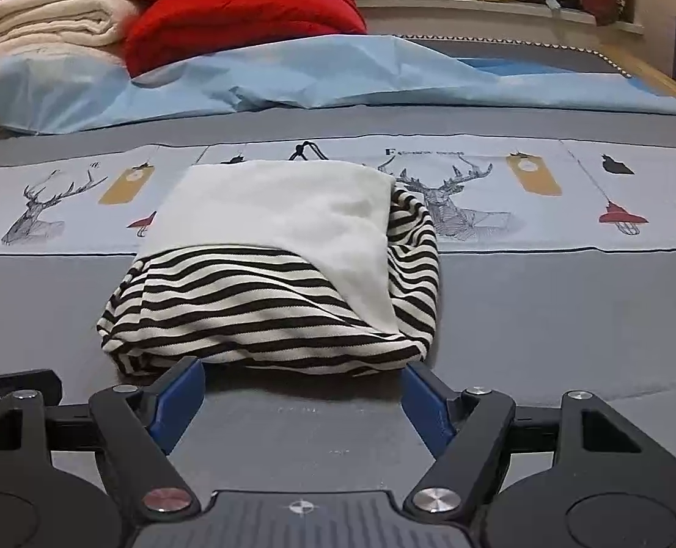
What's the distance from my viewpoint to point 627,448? Point 627,448 sits about 68 mm away.
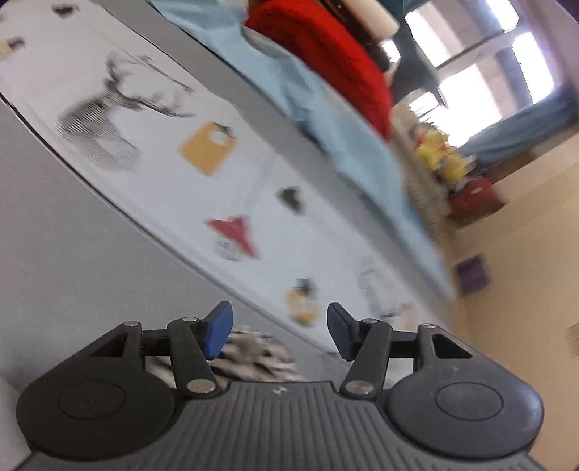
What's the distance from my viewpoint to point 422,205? Point 422,205 sits about 1374 mm away.
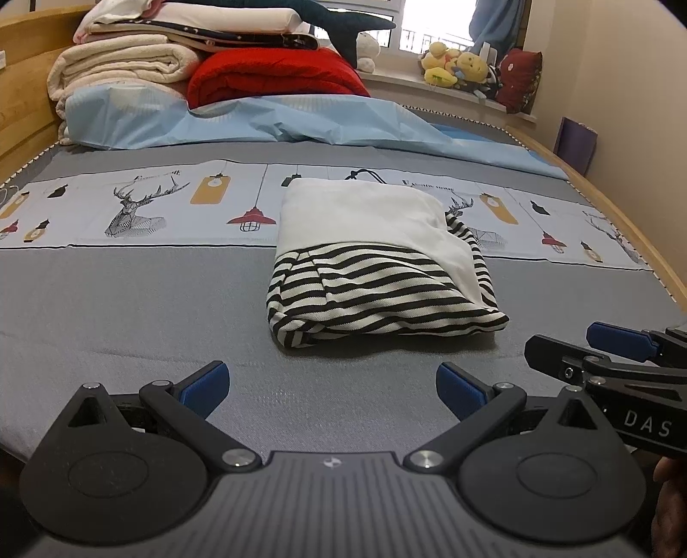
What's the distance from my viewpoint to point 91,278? Point 91,278 sits about 369 mm away.
